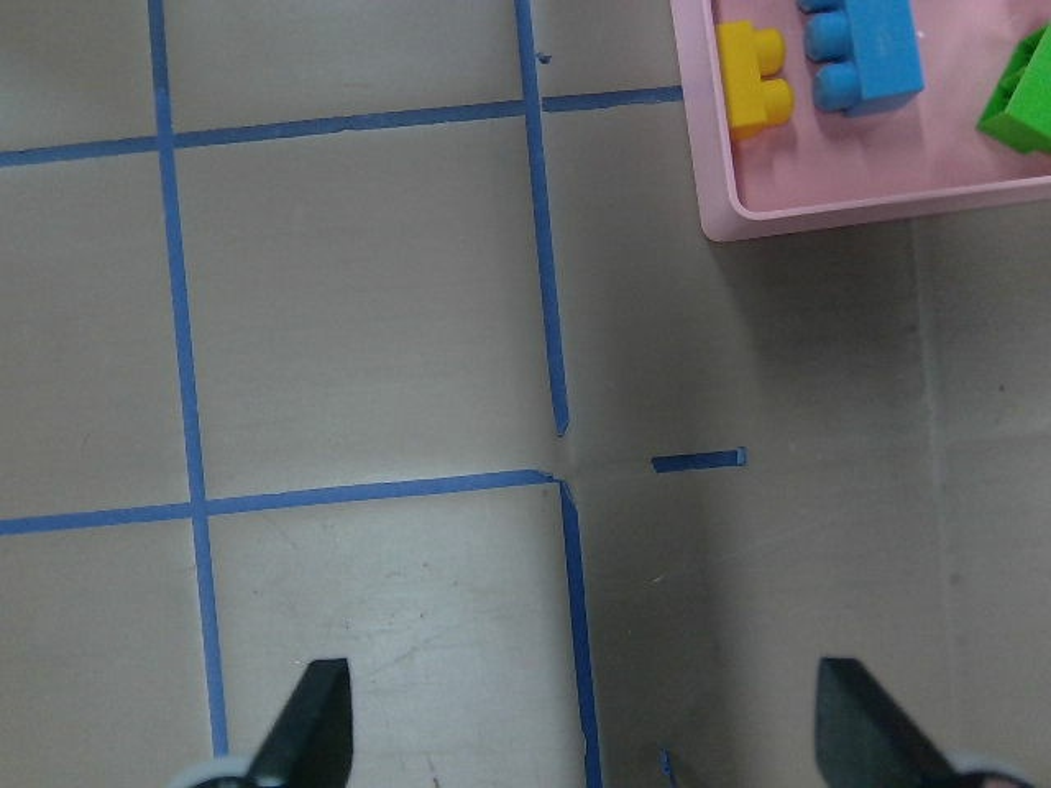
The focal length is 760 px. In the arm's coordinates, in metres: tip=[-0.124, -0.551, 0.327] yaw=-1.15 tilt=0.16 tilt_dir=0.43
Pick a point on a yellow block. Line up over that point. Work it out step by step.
Yellow block: at (749, 53)
Spot straight below the gripper: (555, 508)
Offset right in the image ≈ 0.120 m
Offset up in the image ≈ 0.276 m
Image right, in the arm's axes = (cos(yaw), sin(yaw)) = (cos(-1.15), sin(-1.15)) = (0.408, -0.913)
Image up, in the arm's axes = (-sin(yaw), cos(yaw)) = (0.913, 0.408)
Move = offset right · image right + offset up · image up = 0.120 · (0.408, -0.913) + 0.276 · (0.913, 0.408) = (0.301, 0.003) m
Goal = tip + move = (-0.124, -0.551) + (0.301, 0.003) = (0.177, -0.548) m
Length of the move = √(0.301² + 0.003²) = 0.301 m
Lined up already (within 0.02 m)? 0.301 ≥ 0.02, so no
